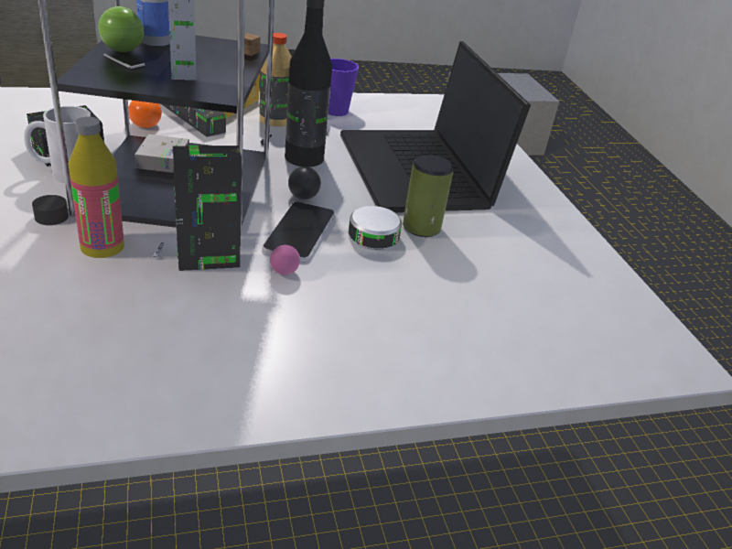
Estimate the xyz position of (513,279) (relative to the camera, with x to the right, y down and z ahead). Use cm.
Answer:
(23.1, 0.8, 110.6)

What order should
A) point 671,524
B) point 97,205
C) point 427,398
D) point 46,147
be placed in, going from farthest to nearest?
point 671,524
point 46,147
point 97,205
point 427,398

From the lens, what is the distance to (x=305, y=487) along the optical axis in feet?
6.172

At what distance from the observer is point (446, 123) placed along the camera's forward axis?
1452 mm

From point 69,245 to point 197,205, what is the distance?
0.741ft

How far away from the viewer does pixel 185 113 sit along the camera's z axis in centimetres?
141.7

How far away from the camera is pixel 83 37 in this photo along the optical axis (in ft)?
7.423

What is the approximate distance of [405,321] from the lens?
0.989 m

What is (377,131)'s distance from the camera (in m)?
1.472

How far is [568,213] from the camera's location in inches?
51.25

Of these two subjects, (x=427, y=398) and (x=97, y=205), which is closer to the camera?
(x=427, y=398)

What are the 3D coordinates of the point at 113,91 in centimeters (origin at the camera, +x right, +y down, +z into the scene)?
(-35.2, -25.6, 98.8)

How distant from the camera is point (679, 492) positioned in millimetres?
2013

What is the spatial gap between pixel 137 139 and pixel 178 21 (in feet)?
1.232

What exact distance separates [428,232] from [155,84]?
18.89 inches

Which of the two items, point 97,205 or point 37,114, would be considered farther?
point 37,114

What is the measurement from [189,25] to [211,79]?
0.087 metres

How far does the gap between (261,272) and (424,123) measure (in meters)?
0.675

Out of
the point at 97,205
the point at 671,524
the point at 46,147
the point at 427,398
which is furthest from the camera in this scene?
the point at 671,524

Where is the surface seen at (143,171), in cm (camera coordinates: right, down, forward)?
(-38.5, -17.8, 122.3)

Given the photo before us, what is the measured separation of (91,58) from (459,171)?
0.675 meters

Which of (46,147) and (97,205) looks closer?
(97,205)

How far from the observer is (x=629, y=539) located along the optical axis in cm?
186.5
